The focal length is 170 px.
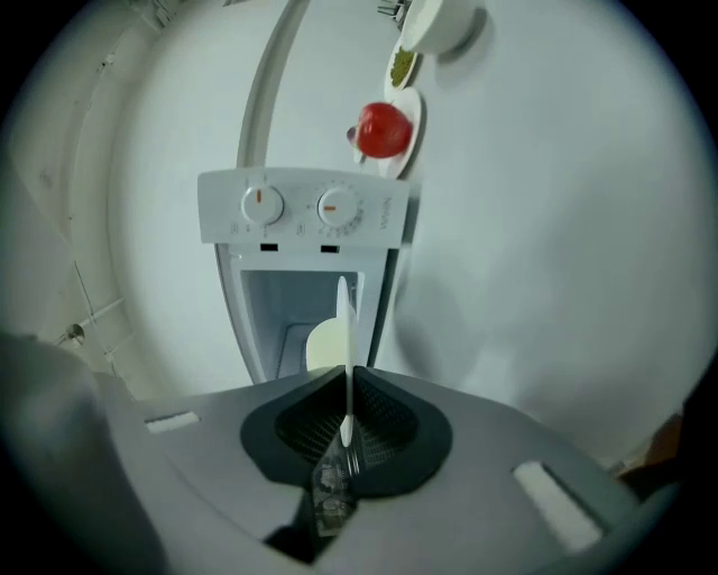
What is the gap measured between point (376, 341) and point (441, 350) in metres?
0.186

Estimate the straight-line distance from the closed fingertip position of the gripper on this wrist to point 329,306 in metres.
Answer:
0.472

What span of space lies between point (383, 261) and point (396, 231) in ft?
0.178

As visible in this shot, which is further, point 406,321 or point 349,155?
point 349,155

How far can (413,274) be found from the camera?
8.04 inches

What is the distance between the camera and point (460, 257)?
130mm

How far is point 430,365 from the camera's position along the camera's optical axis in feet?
0.533

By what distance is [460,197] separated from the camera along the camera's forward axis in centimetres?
12.5

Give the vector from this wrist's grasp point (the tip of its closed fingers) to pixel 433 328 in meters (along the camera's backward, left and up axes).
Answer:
(-0.056, -0.084, 0.008)

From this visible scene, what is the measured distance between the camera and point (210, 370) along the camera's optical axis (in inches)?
52.39

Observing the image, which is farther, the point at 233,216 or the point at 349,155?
the point at 349,155

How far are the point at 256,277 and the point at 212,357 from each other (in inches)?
69.93

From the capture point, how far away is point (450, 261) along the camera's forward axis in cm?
14.2

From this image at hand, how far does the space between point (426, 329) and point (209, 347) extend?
6.278ft

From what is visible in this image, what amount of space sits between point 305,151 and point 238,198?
127.4 centimetres

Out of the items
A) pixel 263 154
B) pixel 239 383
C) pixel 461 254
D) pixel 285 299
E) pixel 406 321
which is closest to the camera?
pixel 461 254

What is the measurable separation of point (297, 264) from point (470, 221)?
199 millimetres

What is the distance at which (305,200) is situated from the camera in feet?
0.529

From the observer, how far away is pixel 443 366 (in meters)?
0.142

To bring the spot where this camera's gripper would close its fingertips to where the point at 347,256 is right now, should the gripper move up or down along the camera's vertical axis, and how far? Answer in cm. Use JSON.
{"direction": "up", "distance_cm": 9.1}

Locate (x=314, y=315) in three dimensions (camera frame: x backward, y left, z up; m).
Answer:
(-0.569, 0.150, -0.104)

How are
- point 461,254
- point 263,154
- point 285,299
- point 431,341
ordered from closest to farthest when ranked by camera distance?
point 461,254 → point 431,341 → point 285,299 → point 263,154

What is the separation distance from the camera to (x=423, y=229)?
183mm

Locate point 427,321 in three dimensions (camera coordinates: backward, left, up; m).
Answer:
(-0.172, -0.075, -0.039)

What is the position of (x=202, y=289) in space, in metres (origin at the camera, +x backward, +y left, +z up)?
(-1.071, 1.241, -0.033)

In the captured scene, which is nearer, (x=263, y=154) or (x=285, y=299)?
(x=285, y=299)

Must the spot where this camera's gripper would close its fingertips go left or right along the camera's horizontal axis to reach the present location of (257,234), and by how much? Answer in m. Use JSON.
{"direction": "left", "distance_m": 0.103}
